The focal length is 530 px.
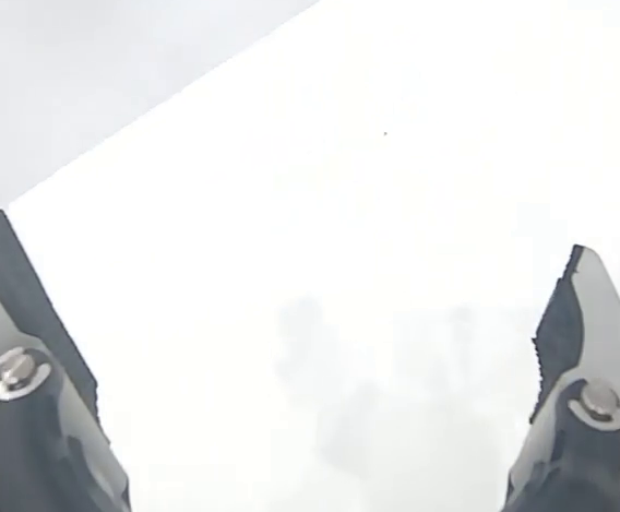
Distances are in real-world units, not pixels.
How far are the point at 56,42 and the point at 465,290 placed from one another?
119.9cm

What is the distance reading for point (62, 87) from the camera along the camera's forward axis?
1.106 metres

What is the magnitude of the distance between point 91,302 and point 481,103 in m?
0.236

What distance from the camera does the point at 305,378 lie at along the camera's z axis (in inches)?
10.22

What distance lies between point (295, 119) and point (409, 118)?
0.062 m

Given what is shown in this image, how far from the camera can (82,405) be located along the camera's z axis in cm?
8.9

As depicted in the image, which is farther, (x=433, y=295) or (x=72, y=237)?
(x=72, y=237)

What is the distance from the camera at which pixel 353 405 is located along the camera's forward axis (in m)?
0.253

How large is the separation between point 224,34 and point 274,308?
35.90 inches

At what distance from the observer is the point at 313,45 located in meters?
0.286

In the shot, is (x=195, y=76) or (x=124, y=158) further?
(x=195, y=76)

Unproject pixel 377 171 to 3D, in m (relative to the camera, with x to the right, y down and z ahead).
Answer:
(0.034, -0.043, 0.267)

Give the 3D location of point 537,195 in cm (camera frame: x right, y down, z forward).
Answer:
(10.9, -2.9, 24.7)

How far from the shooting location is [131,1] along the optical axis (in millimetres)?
1102

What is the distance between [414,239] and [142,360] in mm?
156

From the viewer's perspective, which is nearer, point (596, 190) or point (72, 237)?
point (596, 190)

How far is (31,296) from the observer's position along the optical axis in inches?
4.01

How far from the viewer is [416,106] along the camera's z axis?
0.878 ft

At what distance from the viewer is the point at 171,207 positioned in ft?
0.954

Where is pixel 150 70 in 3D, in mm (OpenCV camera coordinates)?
(-332, -385, 1061)

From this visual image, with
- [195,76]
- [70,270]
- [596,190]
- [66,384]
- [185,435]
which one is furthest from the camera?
[195,76]

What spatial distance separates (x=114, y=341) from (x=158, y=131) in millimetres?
121

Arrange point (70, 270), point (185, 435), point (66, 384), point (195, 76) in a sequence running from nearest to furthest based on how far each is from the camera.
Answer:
point (66, 384)
point (185, 435)
point (70, 270)
point (195, 76)
